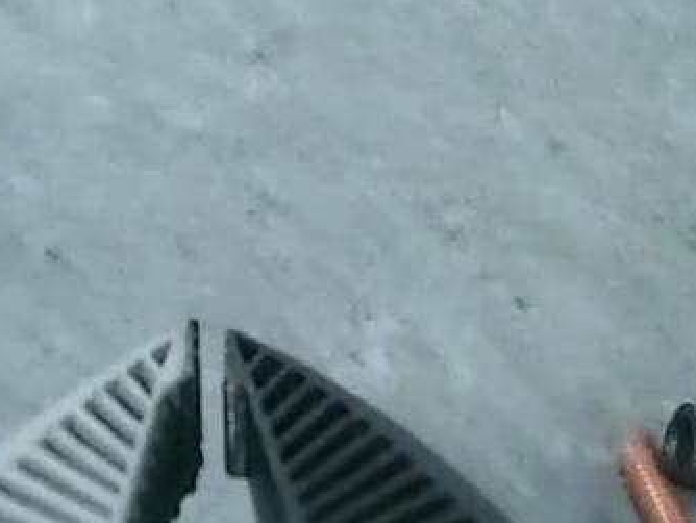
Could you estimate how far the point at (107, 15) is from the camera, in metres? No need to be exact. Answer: 0.25 m
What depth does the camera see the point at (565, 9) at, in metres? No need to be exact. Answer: 0.27 m
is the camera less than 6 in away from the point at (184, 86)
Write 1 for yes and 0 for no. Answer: 0
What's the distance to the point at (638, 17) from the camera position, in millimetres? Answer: 272 mm
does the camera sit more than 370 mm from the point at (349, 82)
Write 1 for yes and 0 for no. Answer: 0
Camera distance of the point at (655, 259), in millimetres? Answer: 230 mm
